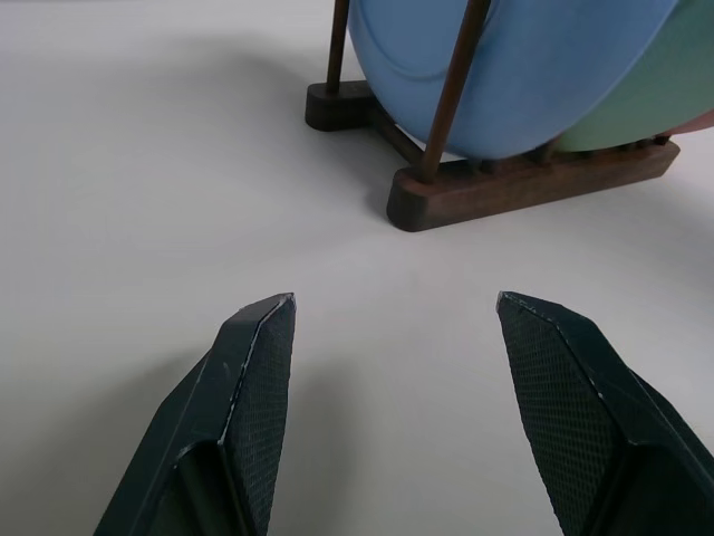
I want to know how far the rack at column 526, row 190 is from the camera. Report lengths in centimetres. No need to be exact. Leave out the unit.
21
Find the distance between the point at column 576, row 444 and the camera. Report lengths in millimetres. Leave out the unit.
69
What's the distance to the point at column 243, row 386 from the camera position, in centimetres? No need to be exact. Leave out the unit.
7
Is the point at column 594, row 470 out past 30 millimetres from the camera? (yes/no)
Yes.
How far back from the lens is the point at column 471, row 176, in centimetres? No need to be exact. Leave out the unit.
20
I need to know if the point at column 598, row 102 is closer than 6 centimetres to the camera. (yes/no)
No.
